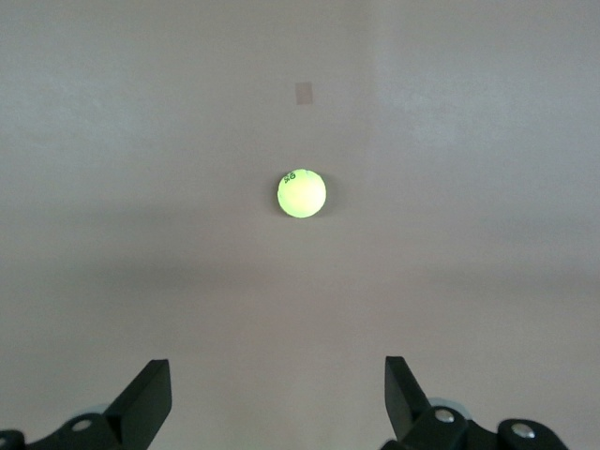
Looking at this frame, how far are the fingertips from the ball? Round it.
around 35 centimetres
